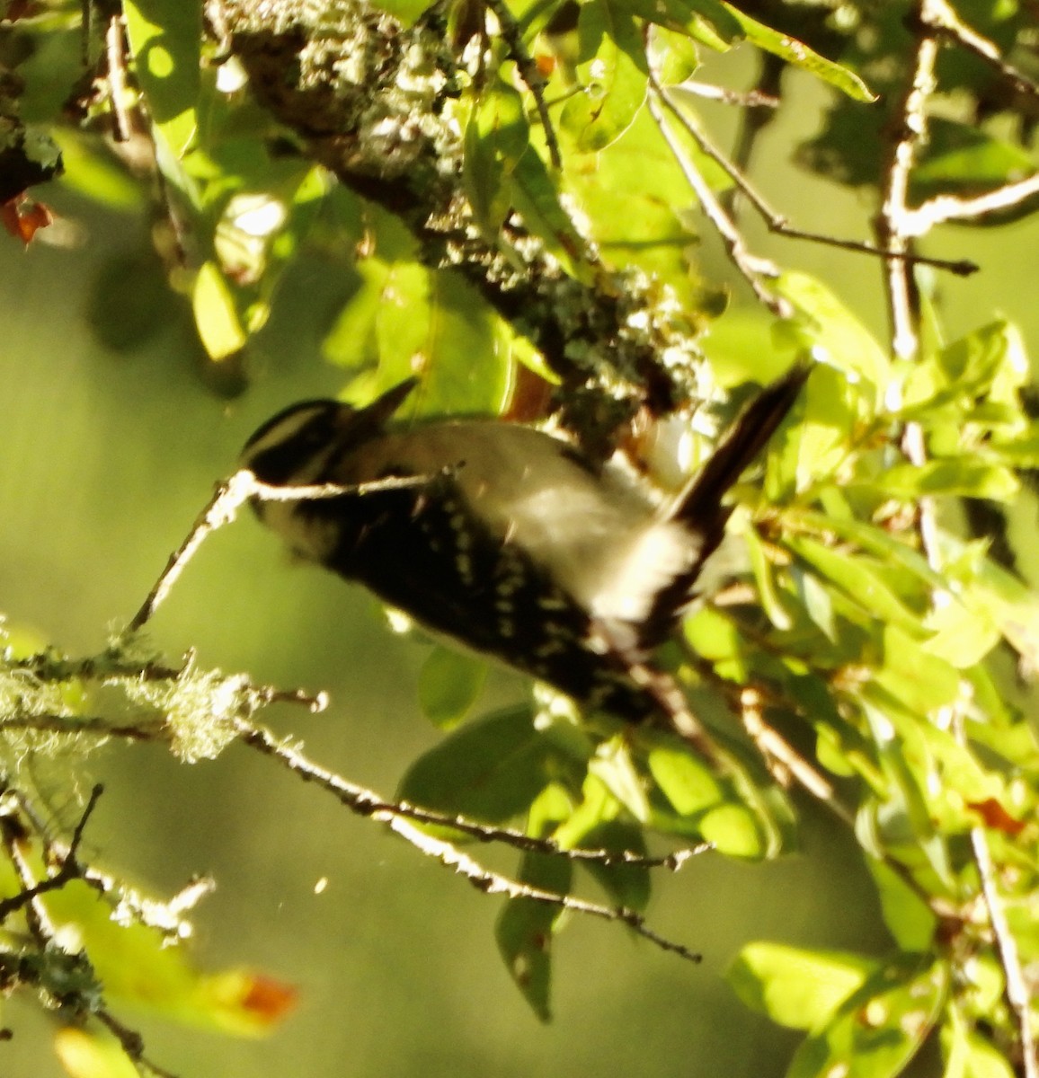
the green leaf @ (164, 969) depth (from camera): 43cm
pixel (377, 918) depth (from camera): 56cm
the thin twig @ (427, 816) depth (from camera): 39cm
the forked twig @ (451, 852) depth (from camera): 38cm
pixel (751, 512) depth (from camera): 49cm
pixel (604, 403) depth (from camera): 50cm
